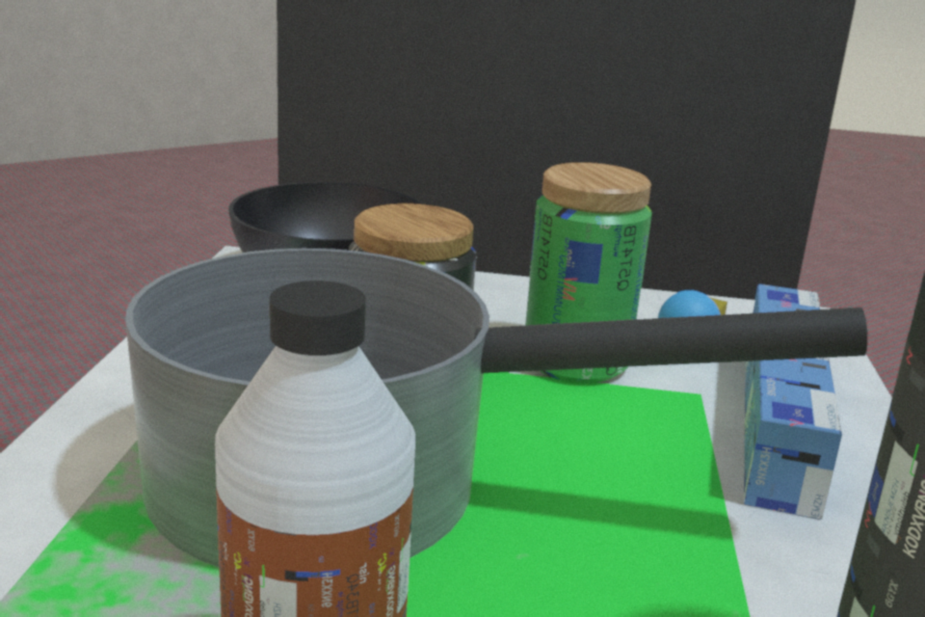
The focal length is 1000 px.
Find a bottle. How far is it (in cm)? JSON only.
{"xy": [315, 471], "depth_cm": 30.4}
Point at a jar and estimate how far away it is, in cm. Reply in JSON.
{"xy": [588, 251], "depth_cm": 59.8}
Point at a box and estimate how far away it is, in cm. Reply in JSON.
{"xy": [789, 422], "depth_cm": 49.7}
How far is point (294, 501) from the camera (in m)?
0.305
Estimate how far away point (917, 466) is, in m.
0.319
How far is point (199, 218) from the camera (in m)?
2.926
